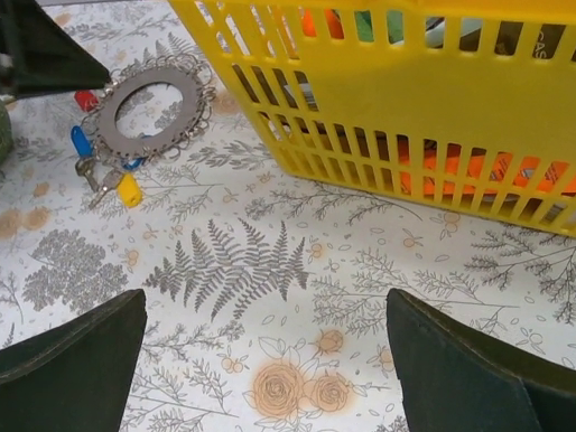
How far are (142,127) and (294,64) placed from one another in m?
0.298

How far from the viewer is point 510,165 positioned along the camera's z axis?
0.282 m

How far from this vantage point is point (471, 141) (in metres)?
0.273

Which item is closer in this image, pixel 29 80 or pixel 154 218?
pixel 29 80

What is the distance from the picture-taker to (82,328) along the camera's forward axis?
10.1cm

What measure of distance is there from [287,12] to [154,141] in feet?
0.984

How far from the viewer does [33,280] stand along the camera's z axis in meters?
0.437

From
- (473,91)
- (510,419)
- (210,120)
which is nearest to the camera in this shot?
(510,419)

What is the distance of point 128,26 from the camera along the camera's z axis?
610mm

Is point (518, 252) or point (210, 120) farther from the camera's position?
point (210, 120)

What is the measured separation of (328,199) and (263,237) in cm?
6.9

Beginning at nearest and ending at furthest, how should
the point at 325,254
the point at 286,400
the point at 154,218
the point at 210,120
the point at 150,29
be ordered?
the point at 286,400
the point at 325,254
the point at 154,218
the point at 210,120
the point at 150,29

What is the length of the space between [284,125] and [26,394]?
0.968ft

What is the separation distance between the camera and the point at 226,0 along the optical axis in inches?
8.82

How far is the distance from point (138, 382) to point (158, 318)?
57 mm

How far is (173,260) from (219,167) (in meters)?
0.108

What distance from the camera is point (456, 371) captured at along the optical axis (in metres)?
0.093

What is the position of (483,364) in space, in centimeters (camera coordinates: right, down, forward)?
(3.7, 2.8, 8.4)

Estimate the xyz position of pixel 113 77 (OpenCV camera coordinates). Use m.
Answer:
(-0.223, -0.177, 0.561)

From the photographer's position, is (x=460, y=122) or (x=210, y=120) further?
(x=210, y=120)

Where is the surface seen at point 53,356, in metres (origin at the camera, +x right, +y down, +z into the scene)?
(-0.047, 0.028, 0.084)

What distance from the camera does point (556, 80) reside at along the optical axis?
209mm

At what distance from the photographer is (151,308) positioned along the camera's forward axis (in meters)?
0.394
